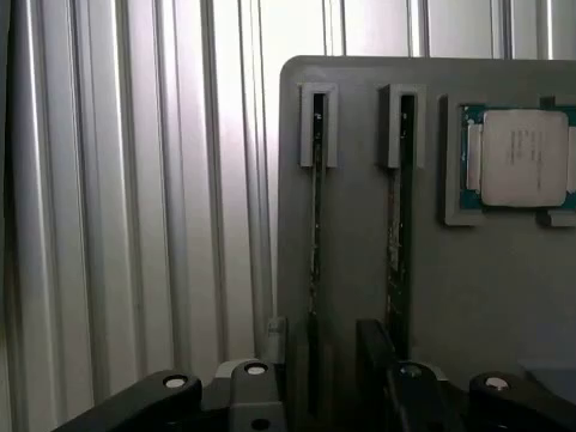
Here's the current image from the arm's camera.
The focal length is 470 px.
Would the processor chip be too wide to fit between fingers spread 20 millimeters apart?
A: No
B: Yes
B
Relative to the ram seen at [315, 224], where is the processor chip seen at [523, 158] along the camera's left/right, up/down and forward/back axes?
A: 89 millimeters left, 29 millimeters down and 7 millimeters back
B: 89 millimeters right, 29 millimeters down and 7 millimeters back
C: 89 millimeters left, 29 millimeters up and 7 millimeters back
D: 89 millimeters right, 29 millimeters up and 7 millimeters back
D
